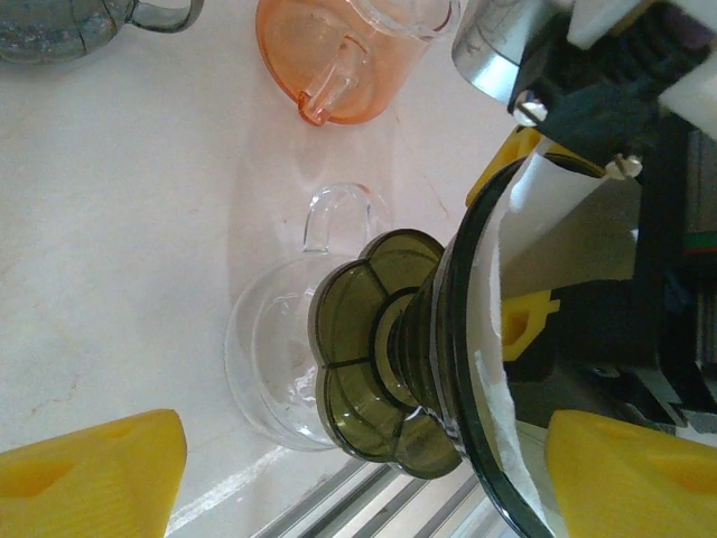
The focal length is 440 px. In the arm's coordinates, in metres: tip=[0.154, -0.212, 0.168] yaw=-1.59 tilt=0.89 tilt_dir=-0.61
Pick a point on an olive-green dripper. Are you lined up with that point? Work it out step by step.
Olive-green dripper: pixel (380, 371)
Going straight down, the gripper lands at: (193, 405)
Error right in the picture ~ 0.042 m
Error up in the picture ~ 0.015 m
Picture right, in the arm's axes = (cos(yaw), sin(yaw)) = (cos(-1.59), sin(-1.59)) = (-0.019, -1.000)
Picture up, in the arm's axes = (-sin(yaw), cos(yaw)) = (1.000, -0.019)
Move = error right * picture right + error up * picture up = 0.042 * (-0.019, -1.000) + 0.015 * (1.000, -0.019) = (0.014, -0.042) m
Goal = tip + move = (0.154, -0.212) + (0.014, -0.042) = (0.168, -0.254) m
Length of the move = sqrt(0.014**2 + (-0.042)**2) = 0.044 m
Lined up (within 0.02 m)? 0.044 >= 0.02, so no
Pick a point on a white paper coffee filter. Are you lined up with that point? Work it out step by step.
White paper coffee filter: pixel (573, 223)
Going straight down, the gripper lands at: (193, 405)
Error right in the picture ~ 0.062 m
Error up in the picture ~ 0.054 m
Picture right, in the arm's axes = (cos(yaw), sin(yaw)) = (cos(-1.59), sin(-1.59)) = (-0.019, -1.000)
Picture up, in the arm's axes = (-sin(yaw), cos(yaw)) = (1.000, -0.019)
Move = error right * picture right + error up * picture up = 0.062 * (-0.019, -1.000) + 0.054 * (1.000, -0.019) = (0.053, -0.063) m
Goal = tip + move = (0.154, -0.212) + (0.053, -0.063) = (0.207, -0.275) m
Length of the move = sqrt(0.053**2 + (-0.063)**2) = 0.082 m
Lined up (within 0.02 m)? 0.082 >= 0.02, so no
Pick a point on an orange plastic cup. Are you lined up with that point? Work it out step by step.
Orange plastic cup: pixel (347, 56)
Going straight down, the gripper lands at: (193, 405)
Error right in the picture ~ 0.044 m
Error up in the picture ~ 0.169 m
Picture right, in the arm's axes = (cos(yaw), sin(yaw)) = (cos(-1.59), sin(-1.59)) = (-0.019, -1.000)
Picture up, in the arm's axes = (-sin(yaw), cos(yaw)) = (1.000, -0.019)
Move = error right * picture right + error up * picture up = 0.044 * (-0.019, -1.000) + 0.169 * (1.000, -0.019) = (0.168, -0.047) m
Goal = tip + move = (0.154, -0.212) + (0.168, -0.047) = (0.322, -0.259) m
Length of the move = sqrt(0.168**2 + (-0.047)**2) = 0.174 m
Lined up (within 0.02 m)? 0.174 >= 0.02, so no
